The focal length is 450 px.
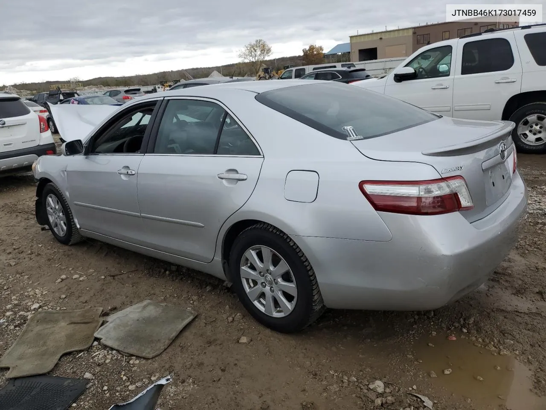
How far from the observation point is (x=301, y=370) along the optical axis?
2.57m

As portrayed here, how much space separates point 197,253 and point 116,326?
764mm

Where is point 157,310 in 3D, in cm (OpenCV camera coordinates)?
(-87, 79, 335)

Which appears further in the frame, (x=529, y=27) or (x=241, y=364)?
(x=529, y=27)

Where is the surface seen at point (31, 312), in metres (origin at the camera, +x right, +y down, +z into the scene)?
(-1.92, 0.85, 3.54)

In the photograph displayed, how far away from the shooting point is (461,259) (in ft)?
7.21

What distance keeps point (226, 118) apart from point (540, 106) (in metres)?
5.77

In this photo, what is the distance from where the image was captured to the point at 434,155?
2254mm

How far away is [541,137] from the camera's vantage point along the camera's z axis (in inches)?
273

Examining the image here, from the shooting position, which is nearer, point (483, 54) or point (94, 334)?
point (94, 334)

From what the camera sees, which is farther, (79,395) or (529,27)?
(529,27)

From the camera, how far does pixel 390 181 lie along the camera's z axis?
223cm

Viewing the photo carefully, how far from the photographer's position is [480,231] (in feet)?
7.53

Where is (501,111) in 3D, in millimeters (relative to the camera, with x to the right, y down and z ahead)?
(3607, -1476, 7031)

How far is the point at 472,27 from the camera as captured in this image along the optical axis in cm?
5272

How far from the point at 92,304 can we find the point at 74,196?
120 centimetres

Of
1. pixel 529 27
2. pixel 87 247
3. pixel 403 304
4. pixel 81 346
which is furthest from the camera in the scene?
pixel 529 27

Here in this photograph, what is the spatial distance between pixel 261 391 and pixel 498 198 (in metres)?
1.72

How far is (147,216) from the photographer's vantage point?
11.4ft

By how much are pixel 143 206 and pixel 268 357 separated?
153 cm

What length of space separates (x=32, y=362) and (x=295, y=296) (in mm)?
1739

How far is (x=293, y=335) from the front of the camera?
2.88 metres

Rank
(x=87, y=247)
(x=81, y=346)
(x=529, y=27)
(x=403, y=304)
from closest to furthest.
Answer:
(x=403, y=304) < (x=81, y=346) < (x=87, y=247) < (x=529, y=27)
